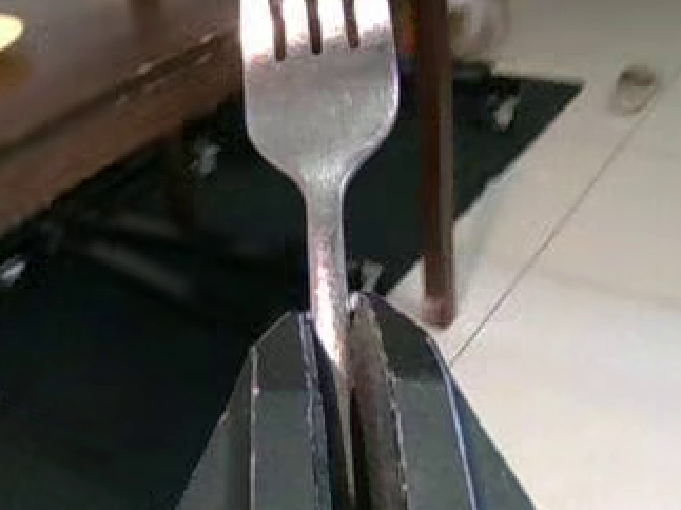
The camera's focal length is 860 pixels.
Give me the range from the camera to the surface at (502, 487). Report lengths in millimetres. Just the number. 78
depth of the surface at (443, 108)
Report lengths in millimetres. Just the number. 1122
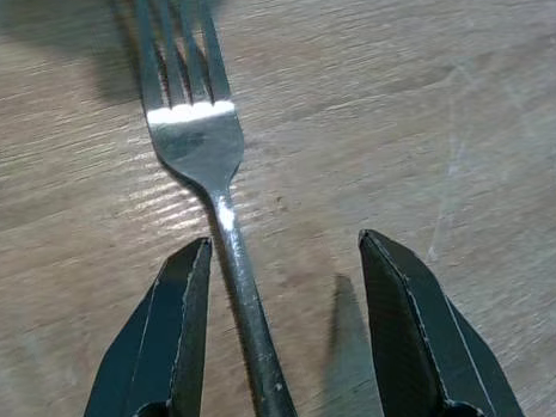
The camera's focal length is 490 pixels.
Give me the range from the camera to the surface at (459, 65). Report lengths in millimetres. Just the number. 159
depth of the surface at (53, 250)
Report lengths in millimetres. Just the number. 107
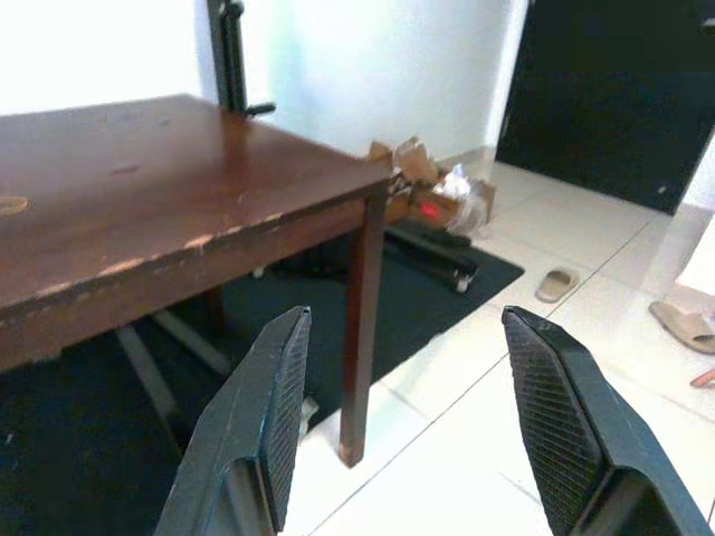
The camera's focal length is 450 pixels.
Give me the range from the camera to the surface at (476, 287). Report lengths in millimetres. Just the number. 1443
depth of the surface at (89, 274)
Report lengths in millimetres. Just the number. 387
